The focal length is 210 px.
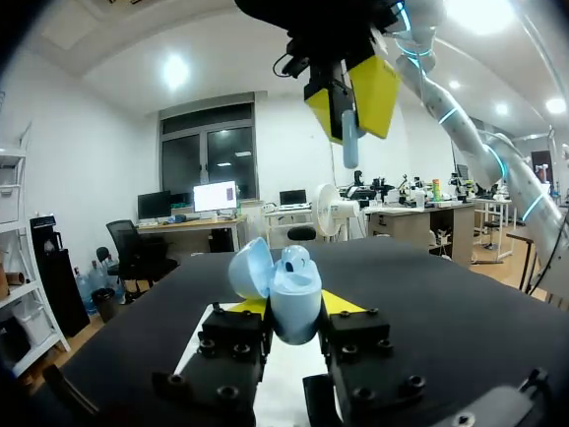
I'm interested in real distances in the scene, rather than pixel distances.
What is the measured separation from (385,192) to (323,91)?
1.935 m

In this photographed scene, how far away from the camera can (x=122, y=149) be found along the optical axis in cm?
209.1

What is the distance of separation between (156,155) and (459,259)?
13.767 feet

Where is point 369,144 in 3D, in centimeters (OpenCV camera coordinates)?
(114.6, -94.7, 253.3)

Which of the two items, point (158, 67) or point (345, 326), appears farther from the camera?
point (158, 67)

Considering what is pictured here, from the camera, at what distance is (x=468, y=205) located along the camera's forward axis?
1.392 metres

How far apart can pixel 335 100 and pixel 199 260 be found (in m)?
0.611

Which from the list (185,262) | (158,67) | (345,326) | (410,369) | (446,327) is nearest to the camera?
(345,326)

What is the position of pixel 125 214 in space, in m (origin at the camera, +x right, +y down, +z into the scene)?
(-2.077, 0.017, 2.118)

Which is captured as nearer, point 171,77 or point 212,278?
point 212,278

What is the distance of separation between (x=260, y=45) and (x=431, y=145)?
282.9 cm

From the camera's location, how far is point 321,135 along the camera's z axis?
2.641m

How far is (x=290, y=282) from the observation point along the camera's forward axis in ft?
0.298

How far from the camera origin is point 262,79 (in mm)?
2308

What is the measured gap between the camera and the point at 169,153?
9.032ft

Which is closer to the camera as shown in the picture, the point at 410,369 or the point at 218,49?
the point at 410,369

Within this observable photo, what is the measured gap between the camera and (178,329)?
0.230 meters

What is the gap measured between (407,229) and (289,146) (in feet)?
5.995

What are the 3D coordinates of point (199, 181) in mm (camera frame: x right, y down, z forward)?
(-1215, -454, 2757)

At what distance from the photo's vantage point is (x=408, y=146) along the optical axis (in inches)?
100.06

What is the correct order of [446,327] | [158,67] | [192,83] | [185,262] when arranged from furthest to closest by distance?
[192,83] → [158,67] → [185,262] → [446,327]

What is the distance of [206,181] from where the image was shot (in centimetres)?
275.2

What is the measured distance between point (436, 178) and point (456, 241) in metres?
1.603
